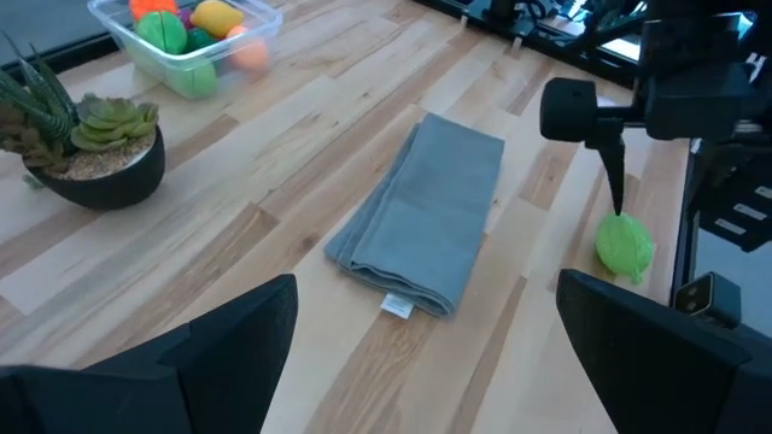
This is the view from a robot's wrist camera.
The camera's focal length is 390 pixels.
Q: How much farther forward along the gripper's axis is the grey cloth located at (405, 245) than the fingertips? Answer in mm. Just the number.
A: 235
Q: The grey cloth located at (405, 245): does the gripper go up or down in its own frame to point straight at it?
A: down
